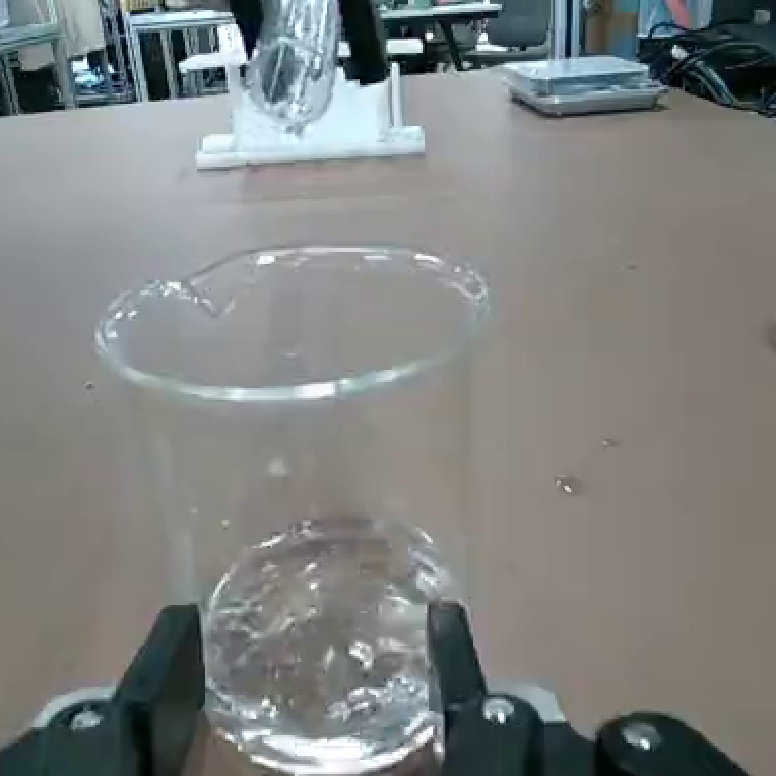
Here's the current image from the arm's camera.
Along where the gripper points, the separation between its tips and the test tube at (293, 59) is 15.5 centimetres.
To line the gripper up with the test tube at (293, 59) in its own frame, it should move 1.8 centimetres left and 14.8 centimetres up.
